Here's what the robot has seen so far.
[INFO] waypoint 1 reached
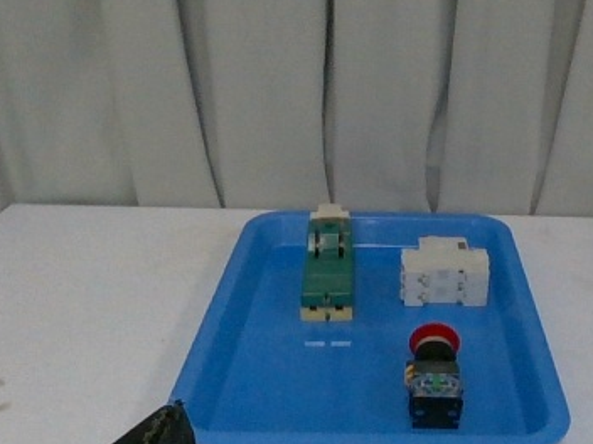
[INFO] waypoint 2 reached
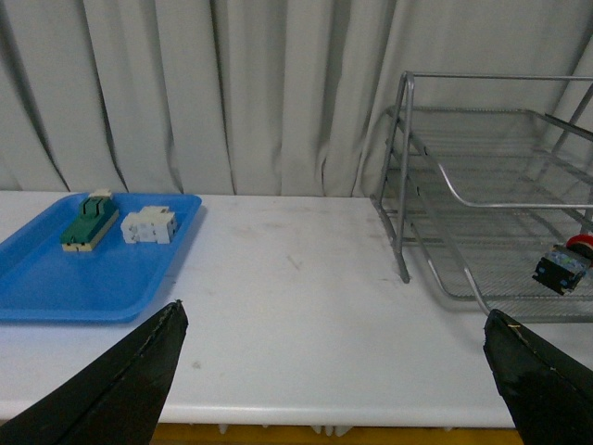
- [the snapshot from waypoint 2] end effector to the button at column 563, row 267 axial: 0.205 metres
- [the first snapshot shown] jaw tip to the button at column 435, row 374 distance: 0.363 metres
